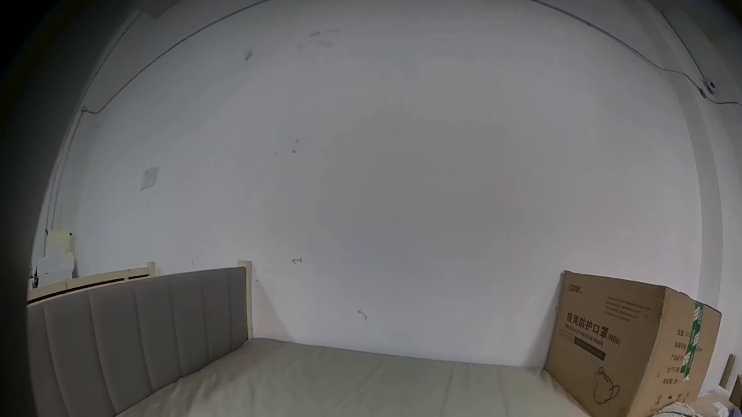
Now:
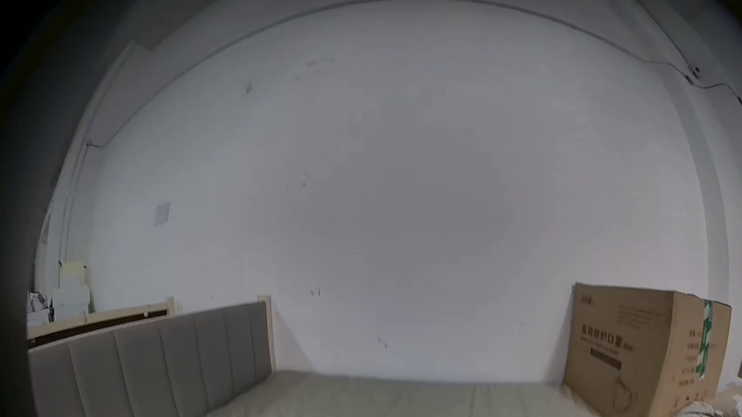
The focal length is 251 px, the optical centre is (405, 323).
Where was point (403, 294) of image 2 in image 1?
[387, 266]
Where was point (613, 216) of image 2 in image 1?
[609, 208]
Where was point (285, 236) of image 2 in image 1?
[270, 201]
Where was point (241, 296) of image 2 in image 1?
[222, 261]
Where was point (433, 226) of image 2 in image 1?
[423, 198]
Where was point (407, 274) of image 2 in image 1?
[392, 246]
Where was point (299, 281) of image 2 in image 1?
[281, 247]
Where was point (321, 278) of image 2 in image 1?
[304, 245]
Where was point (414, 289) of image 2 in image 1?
[398, 261]
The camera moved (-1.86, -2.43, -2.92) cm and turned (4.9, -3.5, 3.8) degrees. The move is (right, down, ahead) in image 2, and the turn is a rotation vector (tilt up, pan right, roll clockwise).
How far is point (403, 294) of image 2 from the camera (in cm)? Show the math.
In image 1: (387, 266)
Lens distortion: small
Corrected for the turn = (387, 266) rotated by (-4.9, 3.5, -3.8) degrees = (400, 289)
Disparity in y = 289 − 294 = -5 px, too small to triangulate
Depth by eye ≈ 112.2 cm
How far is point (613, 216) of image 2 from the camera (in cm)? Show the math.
In image 1: (609, 208)
Lens distortion: too large to triangulate
Depth by eye ≈ 95.3 cm
